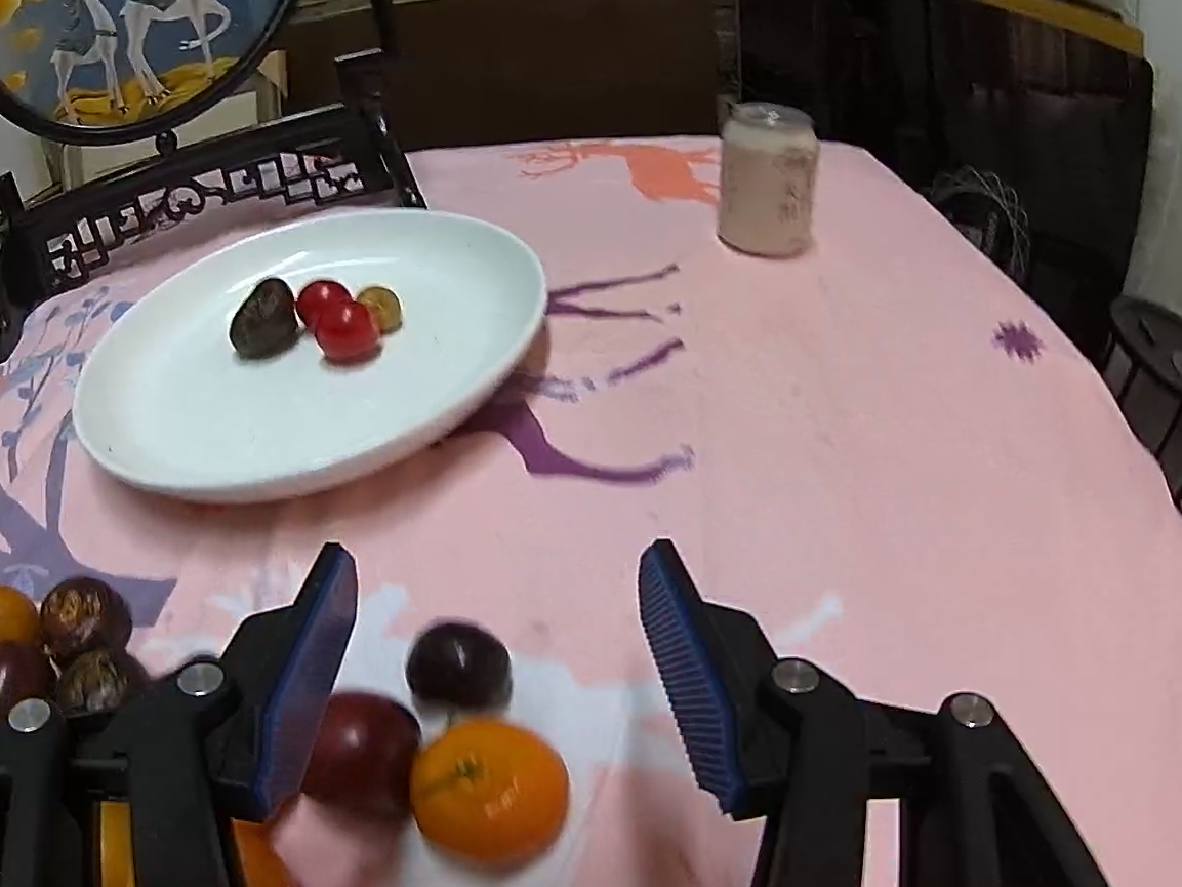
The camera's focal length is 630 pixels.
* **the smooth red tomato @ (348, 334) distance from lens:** 30.7 centimeters.
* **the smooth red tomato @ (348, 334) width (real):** 3.2 centimeters.
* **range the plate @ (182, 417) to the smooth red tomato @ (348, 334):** 9.8 centimeters.
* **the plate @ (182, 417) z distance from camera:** 29.7 centimeters.
